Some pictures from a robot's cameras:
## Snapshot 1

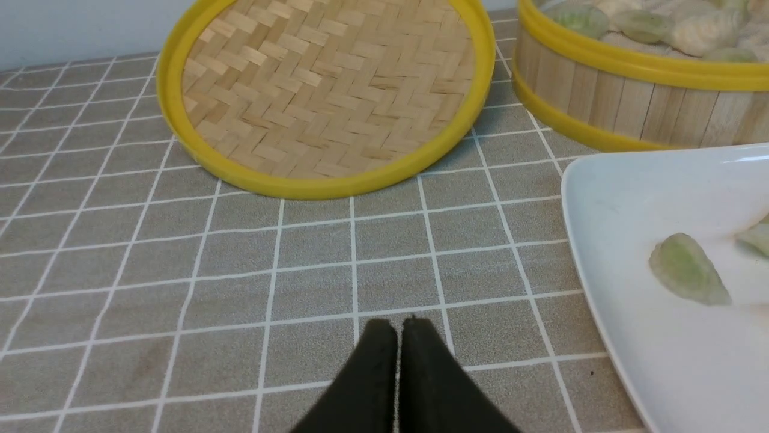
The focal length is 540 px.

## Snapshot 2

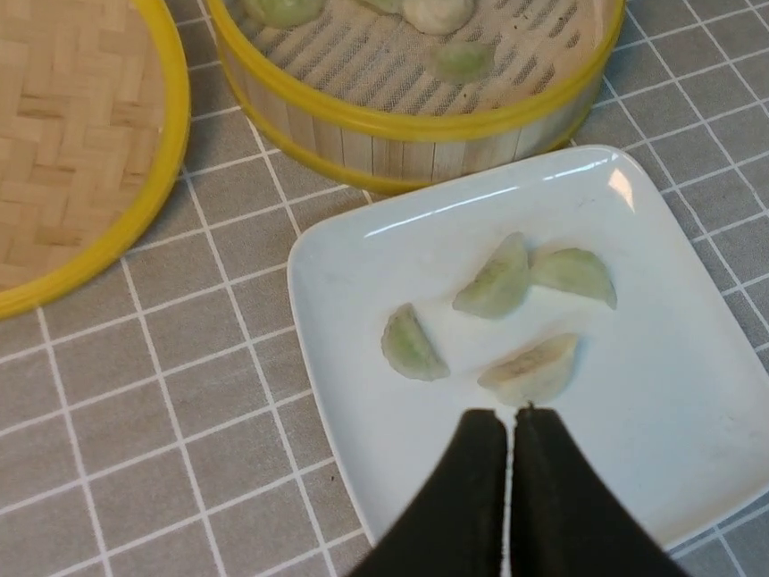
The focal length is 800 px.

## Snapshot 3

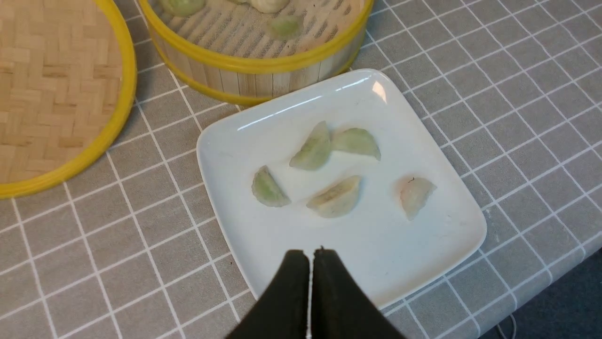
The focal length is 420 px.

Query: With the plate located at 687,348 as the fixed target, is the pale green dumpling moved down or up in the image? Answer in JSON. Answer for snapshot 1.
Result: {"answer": "down"}
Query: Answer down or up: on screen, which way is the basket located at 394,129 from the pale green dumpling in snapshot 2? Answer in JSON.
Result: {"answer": "up"}
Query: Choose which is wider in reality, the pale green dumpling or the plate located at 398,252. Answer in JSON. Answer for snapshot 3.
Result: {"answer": "plate"}
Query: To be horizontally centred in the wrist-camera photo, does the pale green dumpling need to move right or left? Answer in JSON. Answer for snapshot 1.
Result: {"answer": "left"}
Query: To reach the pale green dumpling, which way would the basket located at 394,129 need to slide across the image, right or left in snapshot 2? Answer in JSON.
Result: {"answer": "right"}
